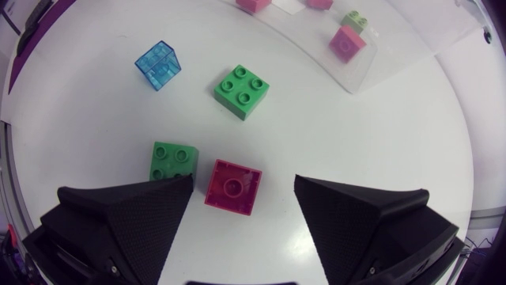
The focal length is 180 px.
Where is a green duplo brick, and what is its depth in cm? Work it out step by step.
Location: (241, 90)
Edge pixels: (224, 78), (257, 104)
Size in the image = √((257 - 224)² + (104 - 78)²) = 42 px
Real size ≈ 3.2 cm
Distance = focal length · real size / size in the image = 180 · 3.2 / 42 = 13.7 cm
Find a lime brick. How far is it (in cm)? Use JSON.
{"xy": [353, 20], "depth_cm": 10.1}
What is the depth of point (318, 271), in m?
0.121
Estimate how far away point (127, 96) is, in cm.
14.5
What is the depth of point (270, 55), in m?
0.168
